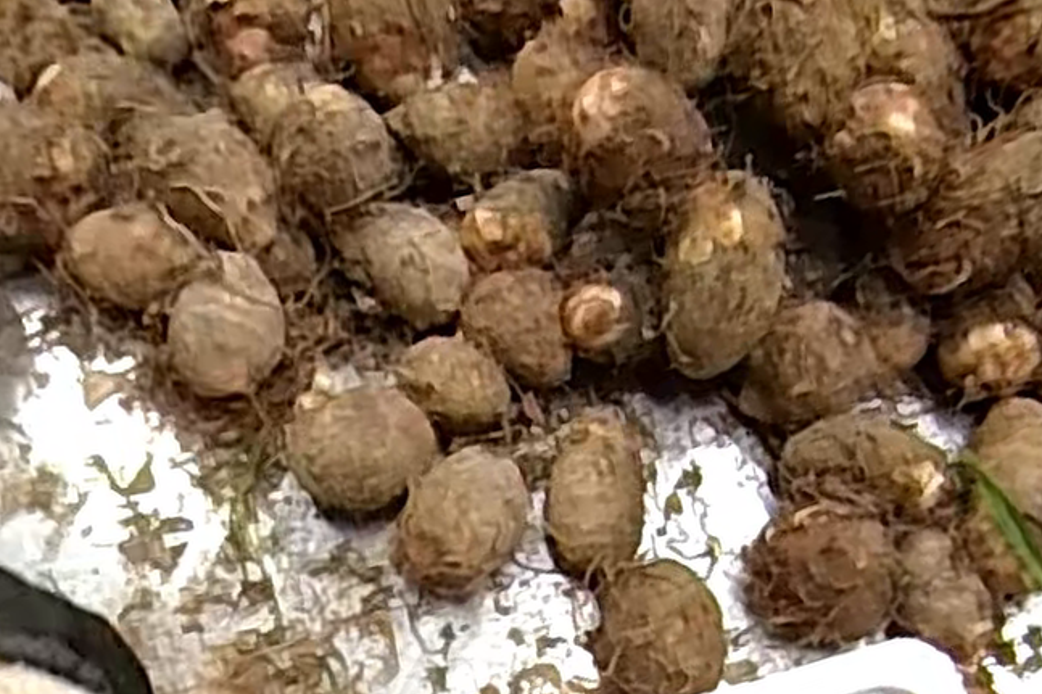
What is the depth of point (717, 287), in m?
0.408
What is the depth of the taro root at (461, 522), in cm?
42.7
